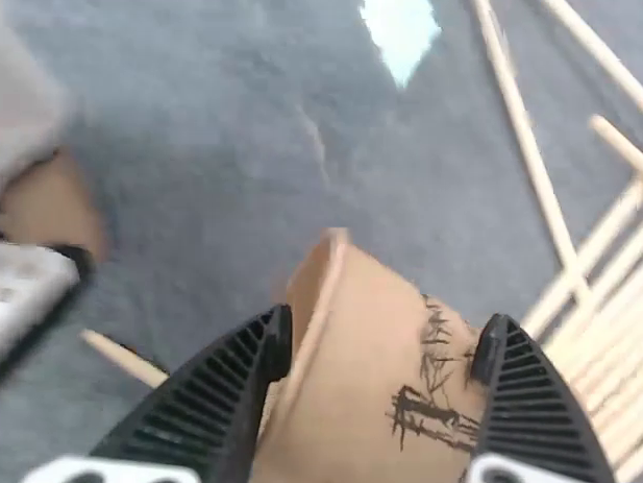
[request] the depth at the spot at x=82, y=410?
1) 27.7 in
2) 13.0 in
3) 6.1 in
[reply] 3
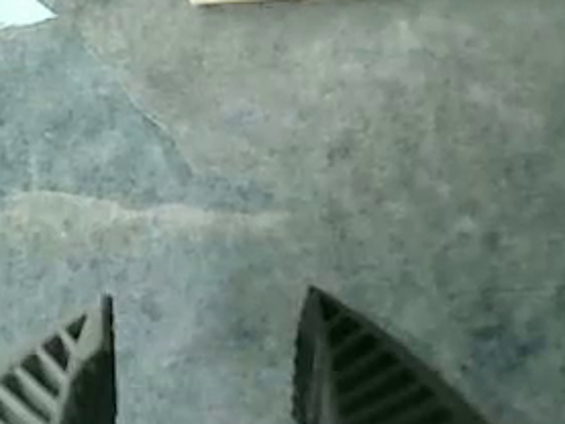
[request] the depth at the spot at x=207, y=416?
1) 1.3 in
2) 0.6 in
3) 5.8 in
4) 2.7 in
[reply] 3
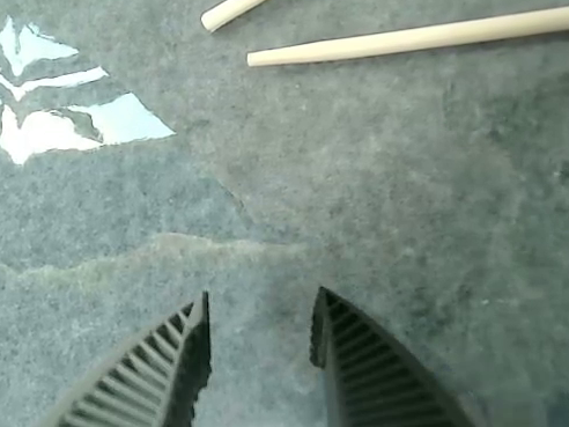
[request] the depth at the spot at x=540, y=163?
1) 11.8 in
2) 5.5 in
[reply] 2
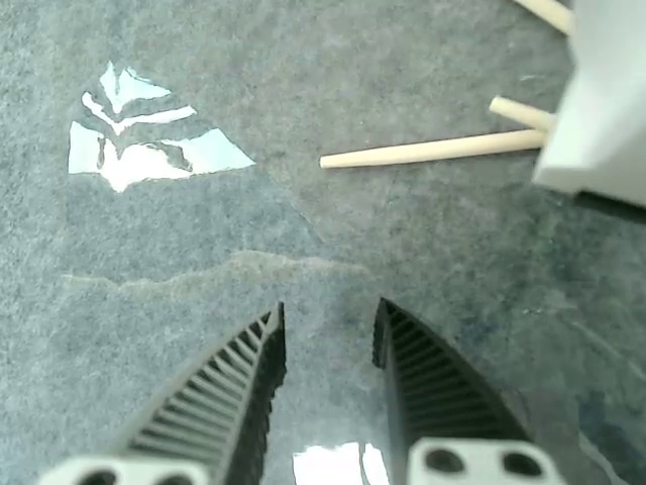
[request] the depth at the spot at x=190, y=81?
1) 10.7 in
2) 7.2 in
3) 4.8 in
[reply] 2
